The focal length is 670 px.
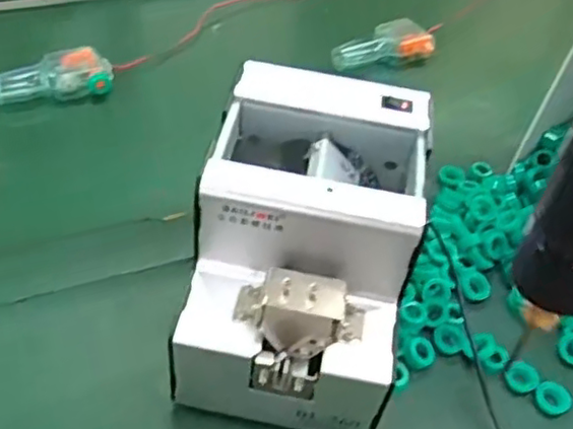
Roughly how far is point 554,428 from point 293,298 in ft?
0.680

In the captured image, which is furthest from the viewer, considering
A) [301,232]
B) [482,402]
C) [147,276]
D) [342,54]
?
[342,54]

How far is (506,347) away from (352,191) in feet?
0.626

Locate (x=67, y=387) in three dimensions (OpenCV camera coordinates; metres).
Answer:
(-0.152, 0.120, 0.461)

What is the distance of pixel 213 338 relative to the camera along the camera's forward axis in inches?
14.72

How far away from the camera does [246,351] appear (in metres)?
0.369

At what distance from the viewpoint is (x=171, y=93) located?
0.802m

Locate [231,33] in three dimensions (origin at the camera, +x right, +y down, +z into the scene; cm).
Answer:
(-6.8, -22.1, 81.7)

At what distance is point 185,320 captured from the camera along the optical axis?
379 millimetres

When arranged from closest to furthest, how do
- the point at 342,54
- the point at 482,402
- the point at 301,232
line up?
the point at 301,232 → the point at 482,402 → the point at 342,54

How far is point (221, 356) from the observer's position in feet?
1.235

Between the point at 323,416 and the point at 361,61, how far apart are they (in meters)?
0.466

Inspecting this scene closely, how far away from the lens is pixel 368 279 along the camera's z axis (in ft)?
1.281

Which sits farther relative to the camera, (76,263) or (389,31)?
(389,31)

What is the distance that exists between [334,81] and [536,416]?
0.257m

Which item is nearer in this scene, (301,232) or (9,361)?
(301,232)

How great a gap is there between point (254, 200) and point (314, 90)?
0.105m

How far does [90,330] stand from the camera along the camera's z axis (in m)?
0.477

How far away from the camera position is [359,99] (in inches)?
16.81

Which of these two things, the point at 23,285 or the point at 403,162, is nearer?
the point at 403,162

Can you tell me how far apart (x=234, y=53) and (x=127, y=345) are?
0.452m

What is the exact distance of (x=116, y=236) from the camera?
1.809 feet

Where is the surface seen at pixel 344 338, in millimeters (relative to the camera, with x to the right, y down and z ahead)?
(33, 70, 376)
